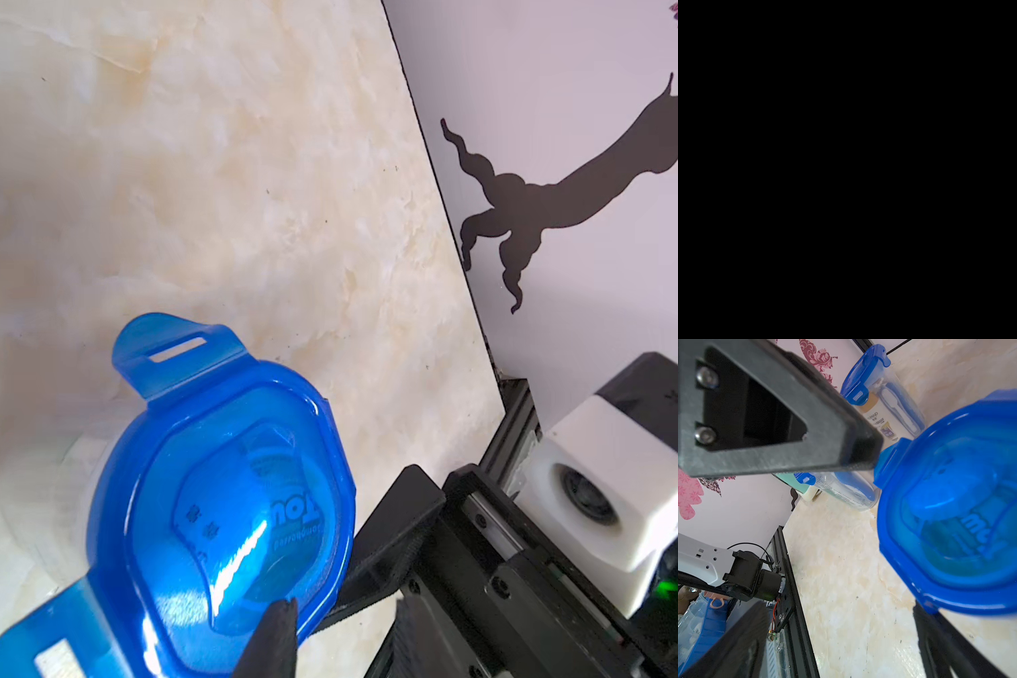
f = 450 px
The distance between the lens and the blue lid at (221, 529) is 120mm.
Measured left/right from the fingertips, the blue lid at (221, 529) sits 32mm left.
